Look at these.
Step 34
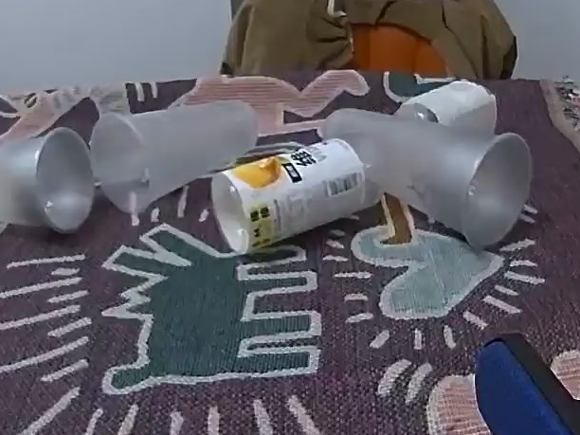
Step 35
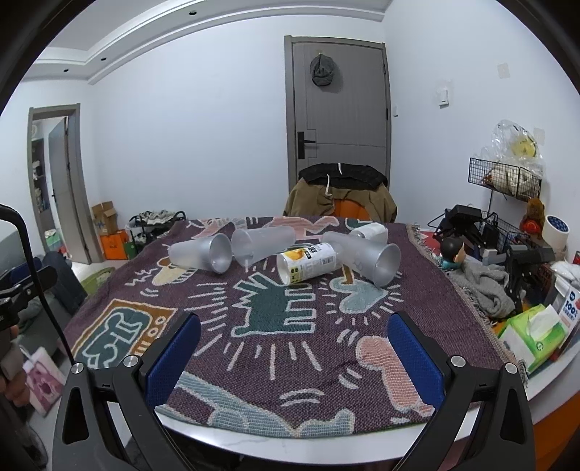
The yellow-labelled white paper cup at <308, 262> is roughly 6.2 cm across.
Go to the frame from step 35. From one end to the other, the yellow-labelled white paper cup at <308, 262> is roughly 12.0 cm.
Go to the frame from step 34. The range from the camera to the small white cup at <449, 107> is 50.3 cm.
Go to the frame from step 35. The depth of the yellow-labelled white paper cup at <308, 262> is 41.2 cm.
